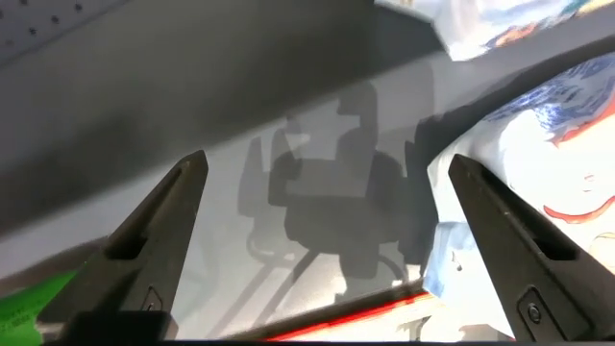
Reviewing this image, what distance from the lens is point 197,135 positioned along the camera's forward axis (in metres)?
0.249

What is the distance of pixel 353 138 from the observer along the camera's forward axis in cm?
22.4

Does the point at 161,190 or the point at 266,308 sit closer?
the point at 161,190

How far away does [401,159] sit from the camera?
0.707ft

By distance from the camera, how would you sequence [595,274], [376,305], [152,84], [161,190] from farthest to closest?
[152,84]
[376,305]
[161,190]
[595,274]

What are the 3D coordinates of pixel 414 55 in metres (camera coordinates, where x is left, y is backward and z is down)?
(-0.073, -0.224, -0.087)

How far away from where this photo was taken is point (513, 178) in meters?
0.100

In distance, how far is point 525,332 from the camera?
0.280 feet

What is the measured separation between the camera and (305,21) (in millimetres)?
245

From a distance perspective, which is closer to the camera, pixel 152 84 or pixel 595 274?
pixel 595 274

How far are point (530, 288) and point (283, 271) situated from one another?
16.0cm

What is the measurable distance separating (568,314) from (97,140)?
320mm

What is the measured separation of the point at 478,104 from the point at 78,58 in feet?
1.121

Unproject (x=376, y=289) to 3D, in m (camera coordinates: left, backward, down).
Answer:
(-0.042, -0.206, 0.072)

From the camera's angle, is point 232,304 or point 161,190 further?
point 232,304

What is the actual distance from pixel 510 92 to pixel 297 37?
0.155 metres

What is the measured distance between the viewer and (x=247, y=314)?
217 millimetres

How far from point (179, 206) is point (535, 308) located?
0.346 feet

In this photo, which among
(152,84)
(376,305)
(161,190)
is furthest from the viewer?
(152,84)

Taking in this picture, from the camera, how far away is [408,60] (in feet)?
0.735

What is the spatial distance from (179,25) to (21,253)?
239 mm

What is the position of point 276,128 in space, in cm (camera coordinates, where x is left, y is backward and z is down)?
(2.6, -23.7, -3.7)

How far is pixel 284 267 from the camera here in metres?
0.218
